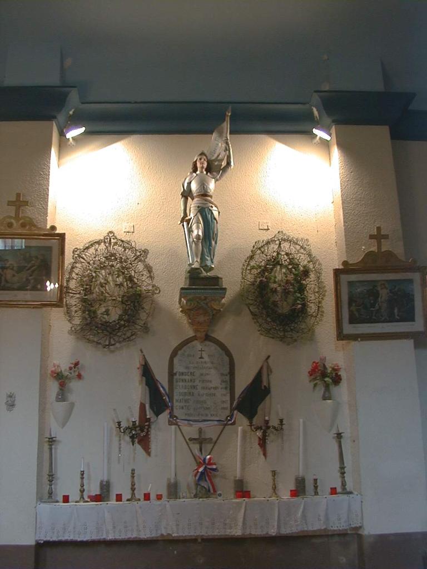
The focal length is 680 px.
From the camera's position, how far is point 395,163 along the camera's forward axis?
6629mm

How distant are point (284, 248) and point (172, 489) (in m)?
2.36

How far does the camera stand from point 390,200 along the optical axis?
6184 mm

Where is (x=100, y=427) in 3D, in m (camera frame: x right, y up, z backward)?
(-0.96, -1.22, -5.80)

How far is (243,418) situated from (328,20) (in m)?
3.80

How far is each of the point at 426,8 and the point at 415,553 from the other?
4.79 meters

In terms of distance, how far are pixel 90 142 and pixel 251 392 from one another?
2.83 m

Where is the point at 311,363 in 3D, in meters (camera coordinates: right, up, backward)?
(0.87, -0.71, -6.05)

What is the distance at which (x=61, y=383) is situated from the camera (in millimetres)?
5797

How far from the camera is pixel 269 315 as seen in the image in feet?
19.8

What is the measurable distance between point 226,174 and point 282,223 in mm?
711

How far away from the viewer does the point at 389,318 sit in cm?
585

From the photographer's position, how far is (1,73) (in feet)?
21.2

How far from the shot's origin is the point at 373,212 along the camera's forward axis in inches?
241

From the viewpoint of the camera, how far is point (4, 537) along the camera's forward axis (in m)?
5.30

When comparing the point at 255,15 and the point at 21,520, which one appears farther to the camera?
the point at 255,15

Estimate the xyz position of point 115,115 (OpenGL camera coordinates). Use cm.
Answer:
(-93, 160, -642)

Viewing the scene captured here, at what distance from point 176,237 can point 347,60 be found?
2382 mm

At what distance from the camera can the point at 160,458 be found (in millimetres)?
5785
